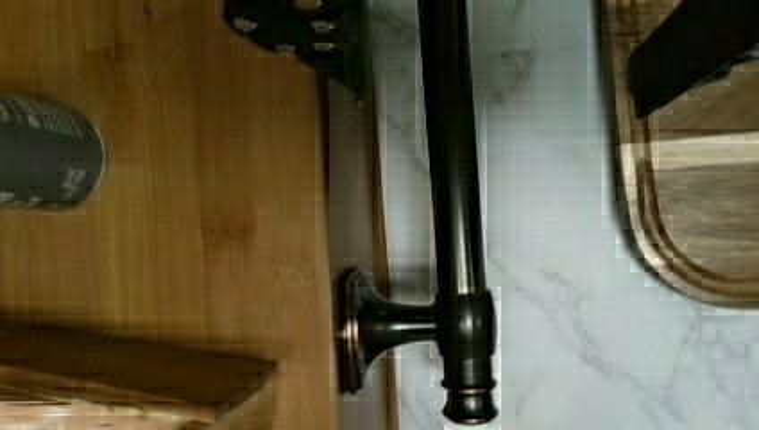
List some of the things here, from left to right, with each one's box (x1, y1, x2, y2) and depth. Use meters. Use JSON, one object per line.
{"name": "dark gray can", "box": [0, 95, 106, 210], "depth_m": 0.193}
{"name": "wooden board", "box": [0, 0, 337, 428], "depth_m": 0.211}
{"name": "wooden board", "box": [0, 321, 274, 430], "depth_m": 0.171}
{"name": "black metal bar handle", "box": [340, 0, 498, 425], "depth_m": 0.239}
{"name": "wooden board", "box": [601, 0, 759, 306], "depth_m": 0.288}

